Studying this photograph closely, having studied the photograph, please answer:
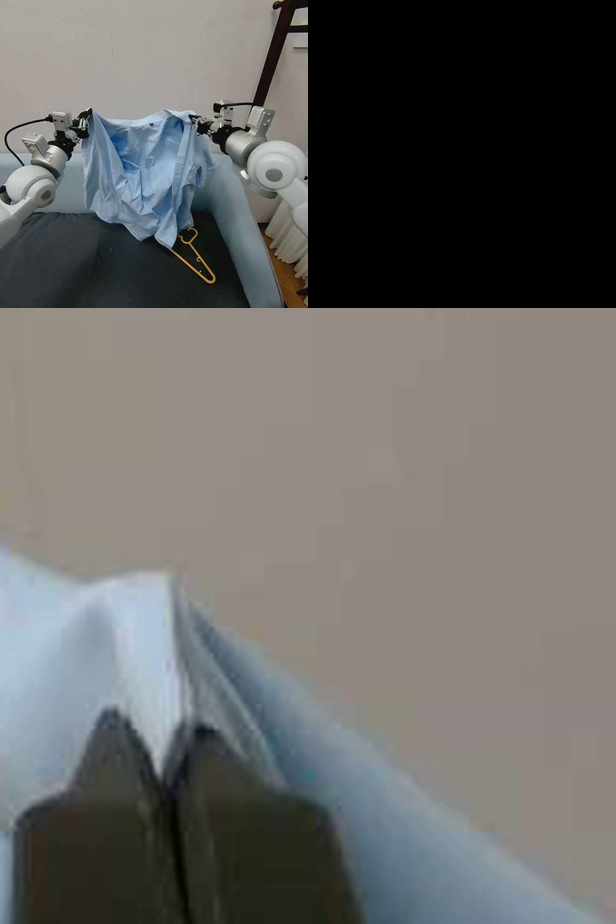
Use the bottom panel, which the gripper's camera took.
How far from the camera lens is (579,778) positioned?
1.910 ft

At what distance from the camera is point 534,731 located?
58.1cm

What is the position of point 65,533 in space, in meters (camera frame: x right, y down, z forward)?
(-0.143, -0.038, 0.610)

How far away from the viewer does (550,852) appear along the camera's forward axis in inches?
23.49

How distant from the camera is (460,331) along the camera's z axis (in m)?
0.546

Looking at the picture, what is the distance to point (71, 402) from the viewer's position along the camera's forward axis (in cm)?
59.1

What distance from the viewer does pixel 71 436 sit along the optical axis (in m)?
0.596

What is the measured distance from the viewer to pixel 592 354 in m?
0.538

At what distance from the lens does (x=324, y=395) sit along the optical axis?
1.850ft

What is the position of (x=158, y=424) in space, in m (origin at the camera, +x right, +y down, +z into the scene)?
(-0.084, -0.079, 0.584)

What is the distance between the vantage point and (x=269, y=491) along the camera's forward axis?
0.582 meters
